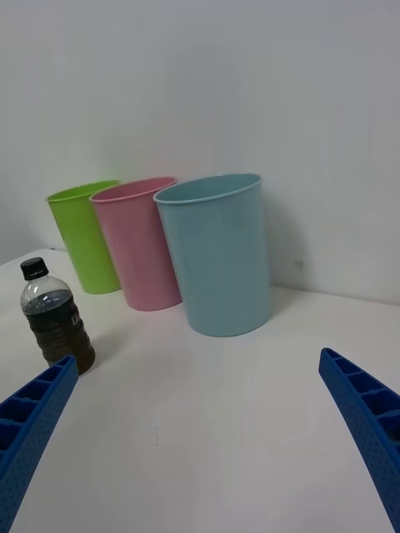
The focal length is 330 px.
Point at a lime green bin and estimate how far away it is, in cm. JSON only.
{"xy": [83, 236], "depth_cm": 67.5}
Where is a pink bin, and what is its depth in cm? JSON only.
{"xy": [142, 241], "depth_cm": 56.7}
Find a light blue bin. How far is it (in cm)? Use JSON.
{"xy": [219, 252], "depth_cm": 45.7}
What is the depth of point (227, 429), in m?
0.364
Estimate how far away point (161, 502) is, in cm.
30.3
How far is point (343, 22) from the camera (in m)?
0.404
